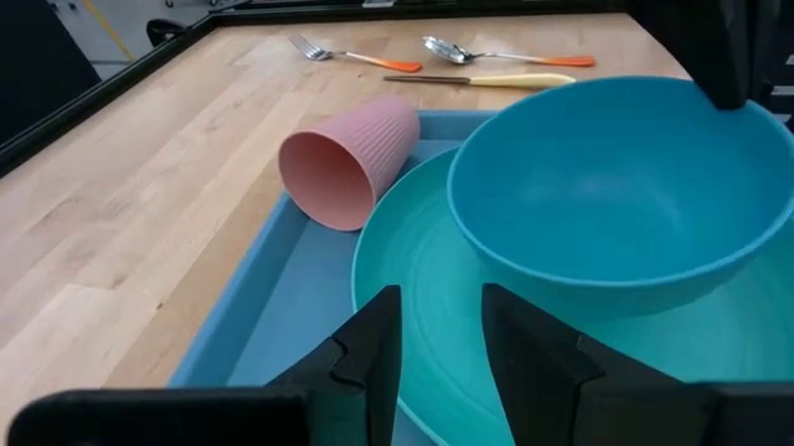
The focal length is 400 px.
(1) In a right-to-left scan of the image, is the blue bowl at pixel (620,186) met before or after the midpoint?
A: after
B: before
Solution: B
(2) Splitting the photo down the middle, which half would be safe to throw away if the part of the blue bowl at pixel (620,186) is needed, right or left?
A: right
B: left
Solution: B
